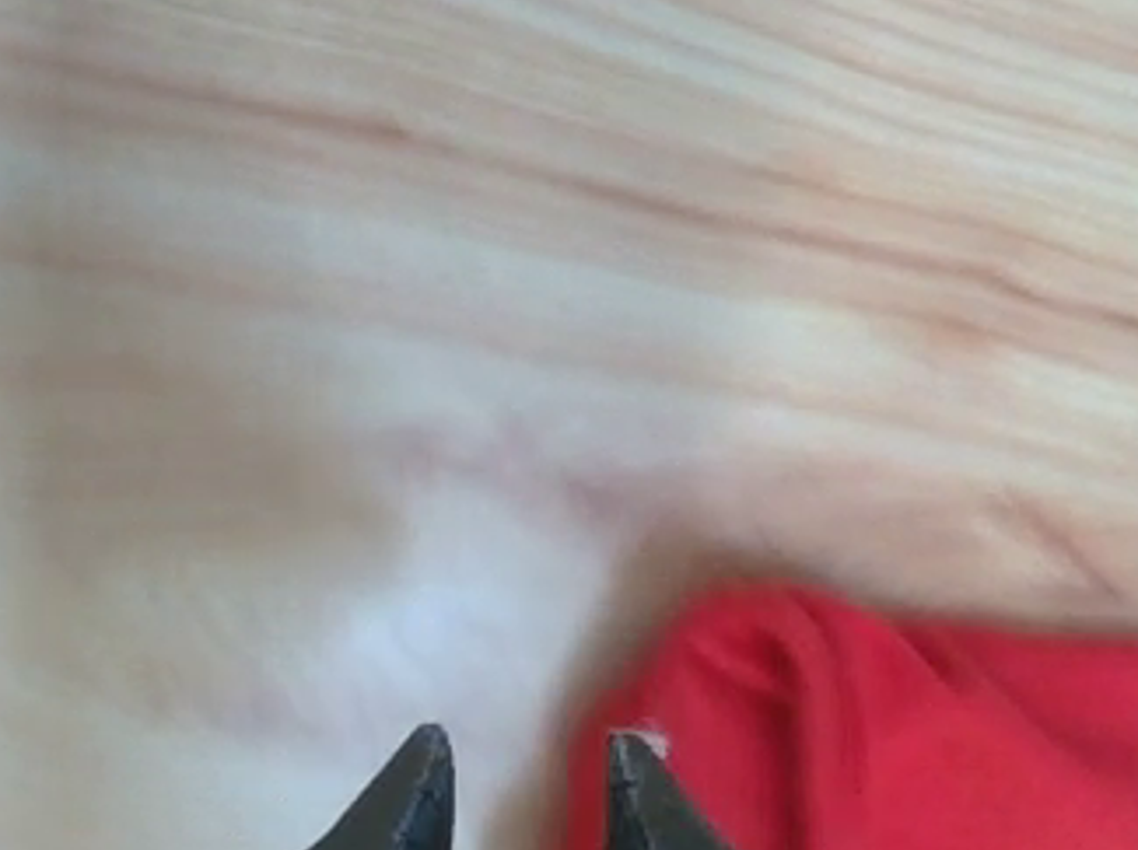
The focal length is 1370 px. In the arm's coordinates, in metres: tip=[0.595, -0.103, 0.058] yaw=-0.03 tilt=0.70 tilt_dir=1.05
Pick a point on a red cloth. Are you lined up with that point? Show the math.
Red cloth: pixel (1090, 837)
Going straight down, the gripper lands at: (418, 667)
Gap right in the picture ≈ 0.116 m
Gap up in the picture ≈ -0.043 m
Picture right, in the arm's axes = (cos(yaw), sin(yaw)) = (cos(-0.03), sin(-0.03)) = (1.000, -0.030)
Picture up, in the arm's axes = (-sin(yaw), cos(yaw)) = (0.030, 1.000)
Move = gap right * picture right + gap up * picture up = 0.116 * (1.000, -0.030) + (-0.043) * (0.030, 1.000) = (0.115, -0.046) m
New position = tip + move = (0.595, -0.103) + (0.115, -0.046) = (0.710, -0.149) m
Length of the move = sqrt(0.115^2 + (-0.046)^2) = 0.124 m
Lined up (within 0.02 m)? 0.124 >= 0.02, so no
